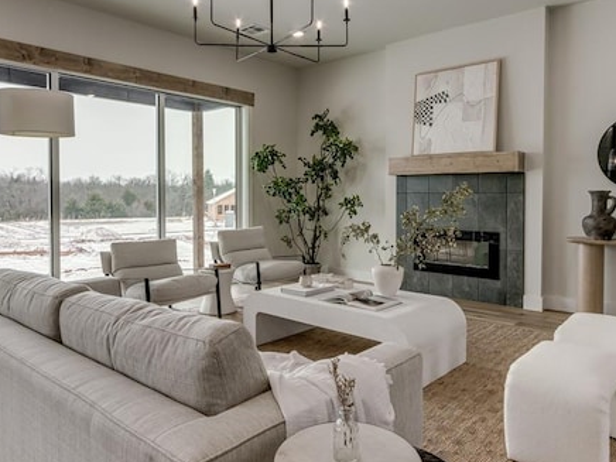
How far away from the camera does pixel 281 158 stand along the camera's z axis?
6.80 metres

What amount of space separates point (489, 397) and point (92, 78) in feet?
15.2

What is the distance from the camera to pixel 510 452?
2138 mm

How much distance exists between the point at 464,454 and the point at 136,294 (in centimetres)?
279

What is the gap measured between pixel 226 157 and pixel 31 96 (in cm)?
337

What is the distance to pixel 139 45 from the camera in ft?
17.1

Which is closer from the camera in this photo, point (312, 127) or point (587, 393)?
point (587, 393)

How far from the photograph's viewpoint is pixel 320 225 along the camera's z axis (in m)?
6.83

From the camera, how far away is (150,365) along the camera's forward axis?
4.69 feet

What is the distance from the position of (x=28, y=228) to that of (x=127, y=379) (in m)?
3.79

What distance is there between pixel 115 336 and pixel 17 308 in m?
0.79

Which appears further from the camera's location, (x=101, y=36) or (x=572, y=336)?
(x=101, y=36)

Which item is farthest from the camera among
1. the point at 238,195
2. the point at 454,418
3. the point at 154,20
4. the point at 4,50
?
the point at 238,195

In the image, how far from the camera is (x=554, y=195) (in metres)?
4.81

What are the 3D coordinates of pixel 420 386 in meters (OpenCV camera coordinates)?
(0.43, 0.58, 1.83)

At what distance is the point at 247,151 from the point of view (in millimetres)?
6465

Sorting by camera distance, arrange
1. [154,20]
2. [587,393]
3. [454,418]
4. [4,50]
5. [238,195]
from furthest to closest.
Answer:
[238,195] > [154,20] > [4,50] > [454,418] > [587,393]

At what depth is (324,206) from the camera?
22.5 feet

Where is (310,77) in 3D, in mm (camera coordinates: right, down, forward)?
(37, -2298, 6994)

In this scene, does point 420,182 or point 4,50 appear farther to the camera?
point 420,182

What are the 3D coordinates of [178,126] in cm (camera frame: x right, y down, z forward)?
(-156, -128, 581)

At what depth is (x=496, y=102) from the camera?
16.1ft

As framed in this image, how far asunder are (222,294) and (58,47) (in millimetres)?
2844
